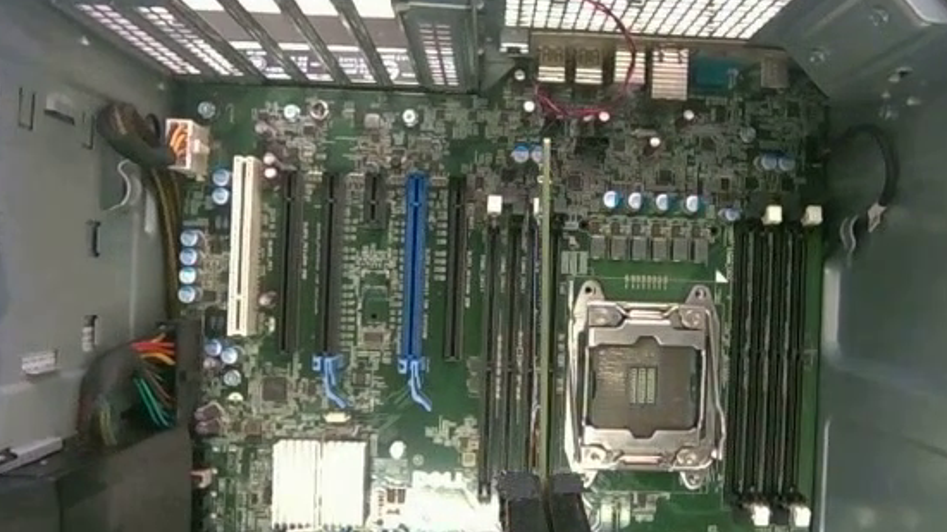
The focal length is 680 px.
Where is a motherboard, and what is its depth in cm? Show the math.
Location: (386, 247)
Opposite edges: (206, 350), (818, 323)
Size in the image = sqrt((818 - 206)^2 + (350 - 323)^2) = 613 px
Actual size: about 30.5 cm
Depth = focal length * actual size / size in the image = 680 * 30.5 / 613 = 33.8 cm
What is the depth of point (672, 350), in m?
0.340
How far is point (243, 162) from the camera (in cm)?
32.1
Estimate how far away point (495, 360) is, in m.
0.338
